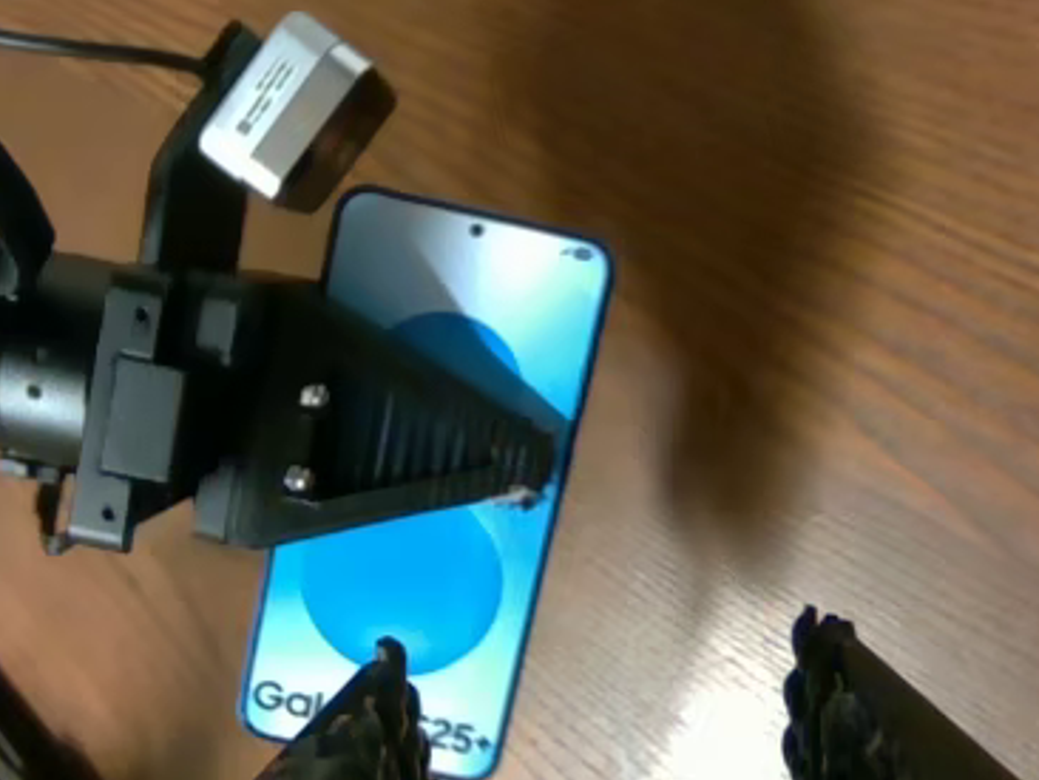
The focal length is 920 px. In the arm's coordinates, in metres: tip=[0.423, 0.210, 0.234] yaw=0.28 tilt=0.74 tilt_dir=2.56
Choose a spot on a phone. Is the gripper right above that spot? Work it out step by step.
Phone: at (478, 285)
Where the gripper would land: (949, 560)
Offset right in the picture ≈ -0.094 m
Offset up in the picture ≈ 0.076 m
Picture right, in the arm's axes = (cos(yaw), sin(yaw)) = (cos(0.28), sin(0.28)) = (0.961, 0.276)
Picture up, in the arm's axes = (-sin(yaw), cos(yaw)) = (-0.276, 0.961)
Move = offset right × picture right + offset up × picture up = -0.094 × (0.961, 0.276) + 0.076 × (-0.276, 0.961) = (-0.111, 0.047) m
Target = tip + move = (0.423, 0.210) + (-0.111, 0.047) = (0.312, 0.257) m
Length of the move = √((-0.111)² + 0.047²) = 0.121 m
Lined up (within 0.02 m)? 0.121 ≥ 0.02, so no
